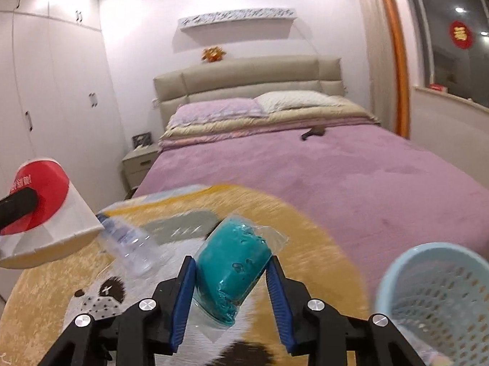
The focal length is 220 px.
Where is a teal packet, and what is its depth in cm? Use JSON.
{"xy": [236, 253], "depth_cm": 11.2}
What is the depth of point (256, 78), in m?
1.838
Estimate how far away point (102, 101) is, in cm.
171.0
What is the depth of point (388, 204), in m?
0.608
